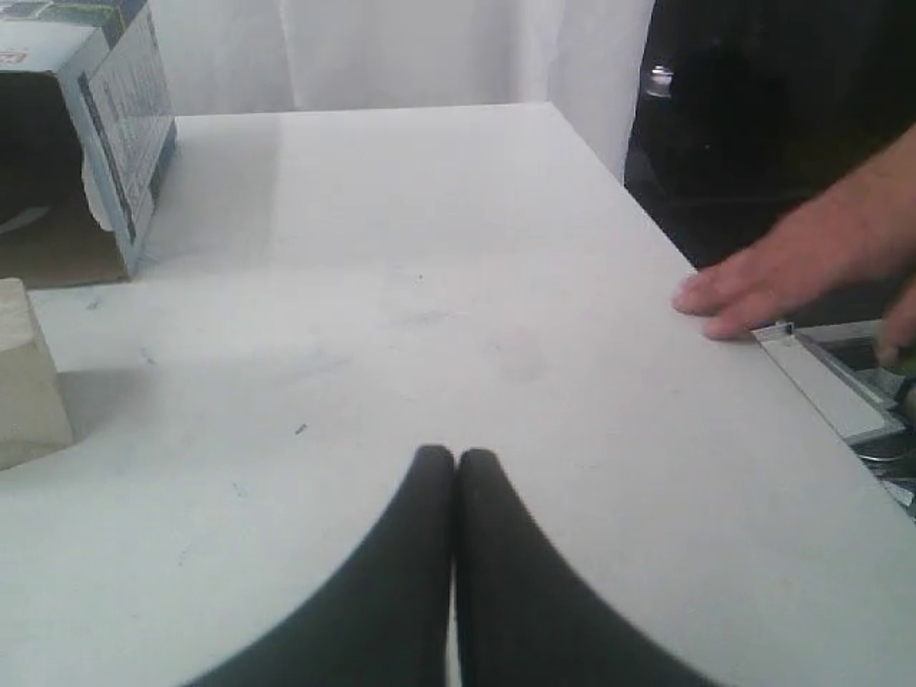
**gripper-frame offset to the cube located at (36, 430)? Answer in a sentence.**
In the gripper's frame, the offset from the fingertips to the cube located at (36, 430) is 7.4 in left, 3.5 in down and 7.2 in forward.

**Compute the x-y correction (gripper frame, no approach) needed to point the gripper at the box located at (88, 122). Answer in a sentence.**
To center the box located at (88, 122) on the tool axis, the gripper moves 7.9 in left and 1.3 in up.

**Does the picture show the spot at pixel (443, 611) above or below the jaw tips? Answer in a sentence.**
The spot at pixel (443, 611) appears below the jaw tips in the picture.

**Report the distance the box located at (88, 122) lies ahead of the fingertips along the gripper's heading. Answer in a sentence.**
Only counting the approach direction, the box located at (88, 122) is forward of the fingertip plane by 12.2 in.

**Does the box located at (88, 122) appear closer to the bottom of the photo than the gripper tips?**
No.

